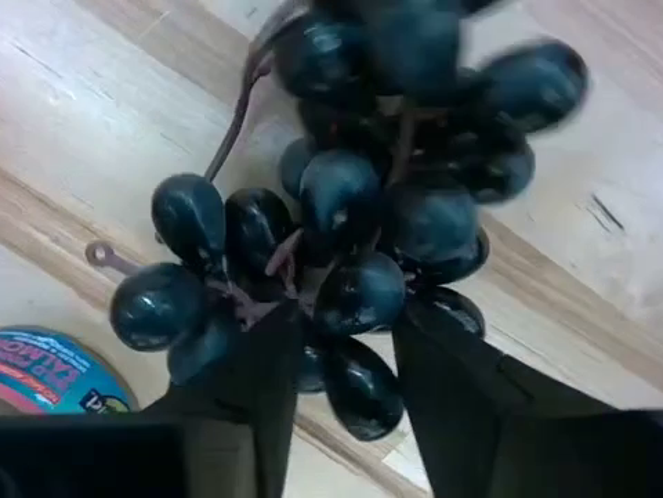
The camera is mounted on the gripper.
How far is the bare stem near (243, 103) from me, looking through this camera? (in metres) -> 0.12 m
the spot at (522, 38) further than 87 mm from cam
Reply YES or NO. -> YES
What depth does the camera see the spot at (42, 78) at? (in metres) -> 0.13 m
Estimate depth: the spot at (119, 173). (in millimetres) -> 133 mm
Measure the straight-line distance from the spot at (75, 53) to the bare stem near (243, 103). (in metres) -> 0.05 m
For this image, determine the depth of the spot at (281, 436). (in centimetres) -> 8 cm
